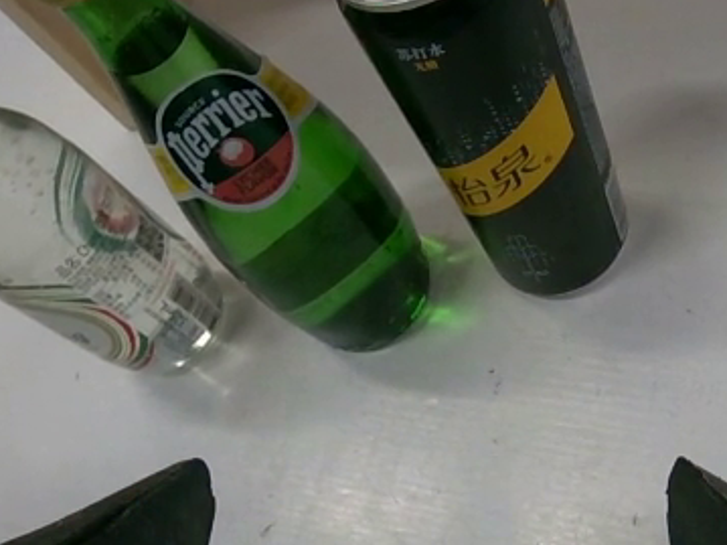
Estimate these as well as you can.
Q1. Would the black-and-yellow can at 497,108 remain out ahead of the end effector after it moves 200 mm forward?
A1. No.

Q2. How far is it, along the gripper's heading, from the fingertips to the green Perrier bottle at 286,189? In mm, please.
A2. About 129 mm, forward only.

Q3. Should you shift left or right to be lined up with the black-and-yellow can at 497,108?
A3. right

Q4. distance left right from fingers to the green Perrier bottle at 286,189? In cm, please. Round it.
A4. Estimate: 5 cm left.

